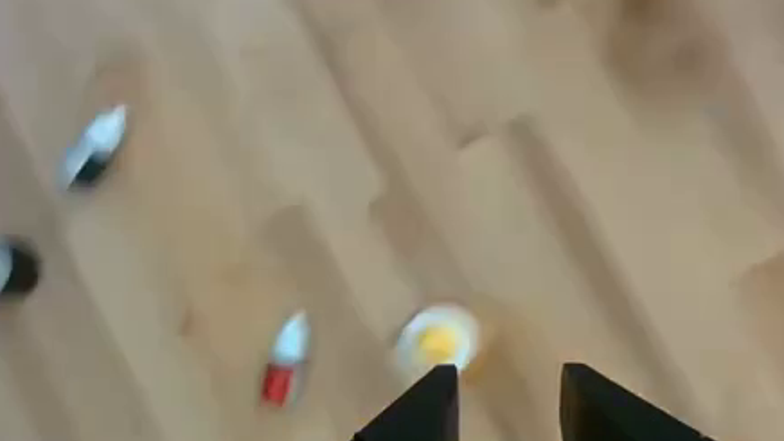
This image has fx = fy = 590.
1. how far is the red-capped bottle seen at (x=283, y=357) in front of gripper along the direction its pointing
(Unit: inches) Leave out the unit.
7.1
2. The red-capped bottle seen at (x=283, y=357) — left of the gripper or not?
yes
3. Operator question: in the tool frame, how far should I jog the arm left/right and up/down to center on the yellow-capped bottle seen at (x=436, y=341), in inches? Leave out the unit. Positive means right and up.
(-1.1, -2.9)
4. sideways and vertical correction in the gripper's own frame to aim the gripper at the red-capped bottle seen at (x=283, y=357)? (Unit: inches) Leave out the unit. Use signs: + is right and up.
(-4.2, -3.2)
